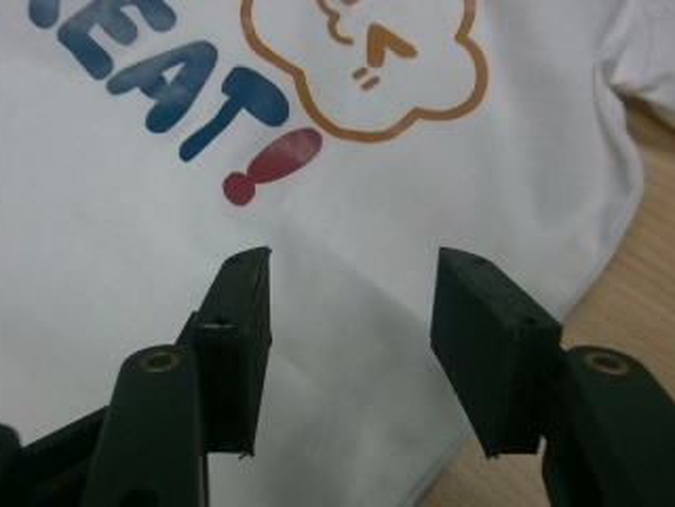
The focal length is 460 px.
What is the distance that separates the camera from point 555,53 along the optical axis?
6.61 inches

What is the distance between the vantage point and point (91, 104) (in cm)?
15.1

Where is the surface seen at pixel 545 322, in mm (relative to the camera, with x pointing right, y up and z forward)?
(32, -11, 72)

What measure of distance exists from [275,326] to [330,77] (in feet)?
0.303

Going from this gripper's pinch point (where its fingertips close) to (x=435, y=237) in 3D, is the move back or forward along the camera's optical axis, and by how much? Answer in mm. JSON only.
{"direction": "forward", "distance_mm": 27}

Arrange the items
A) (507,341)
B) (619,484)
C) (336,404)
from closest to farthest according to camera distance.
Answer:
1. (619,484)
2. (507,341)
3. (336,404)

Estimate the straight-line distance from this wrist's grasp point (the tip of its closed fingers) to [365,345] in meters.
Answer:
0.022

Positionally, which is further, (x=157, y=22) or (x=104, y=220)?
(x=157, y=22)

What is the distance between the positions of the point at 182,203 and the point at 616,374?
113 millimetres

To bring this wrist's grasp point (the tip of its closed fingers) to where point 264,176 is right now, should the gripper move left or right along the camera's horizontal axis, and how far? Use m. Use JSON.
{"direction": "left", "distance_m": 0.026}

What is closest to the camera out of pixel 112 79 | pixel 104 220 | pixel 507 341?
pixel 507 341

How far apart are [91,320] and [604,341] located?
14.0 centimetres

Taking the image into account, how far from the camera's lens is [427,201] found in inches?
5.73

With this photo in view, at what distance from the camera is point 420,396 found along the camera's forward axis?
11.3 centimetres

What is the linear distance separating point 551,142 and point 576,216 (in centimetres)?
2.7

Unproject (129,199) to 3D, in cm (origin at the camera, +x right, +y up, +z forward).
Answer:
(-6.5, 1.7, 14.0)

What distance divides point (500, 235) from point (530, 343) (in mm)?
77

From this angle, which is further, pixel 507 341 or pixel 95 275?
pixel 95 275

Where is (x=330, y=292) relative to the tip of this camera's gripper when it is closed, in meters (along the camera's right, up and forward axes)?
(-0.005, -0.004, 0.011)

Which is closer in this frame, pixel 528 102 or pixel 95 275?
pixel 95 275

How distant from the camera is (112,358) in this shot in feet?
0.352

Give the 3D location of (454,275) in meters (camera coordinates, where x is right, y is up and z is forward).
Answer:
(0.023, -0.004, 0.091)

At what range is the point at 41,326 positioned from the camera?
0.110 metres

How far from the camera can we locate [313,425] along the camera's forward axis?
0.333 ft

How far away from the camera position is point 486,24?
17.1cm

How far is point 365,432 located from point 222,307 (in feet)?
0.151

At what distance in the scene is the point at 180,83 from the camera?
0.155m
